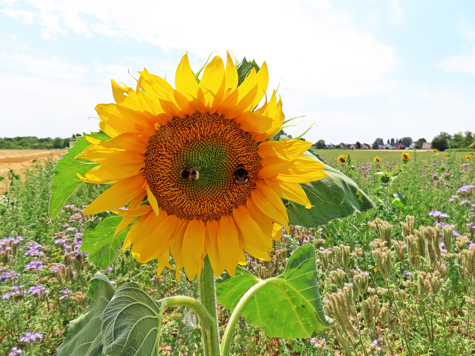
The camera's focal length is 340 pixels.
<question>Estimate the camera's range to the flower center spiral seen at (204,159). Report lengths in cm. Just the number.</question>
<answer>26.3</answer>
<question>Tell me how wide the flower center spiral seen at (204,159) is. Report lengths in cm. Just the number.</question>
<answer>8.5</answer>
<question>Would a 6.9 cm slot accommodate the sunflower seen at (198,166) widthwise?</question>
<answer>no</answer>
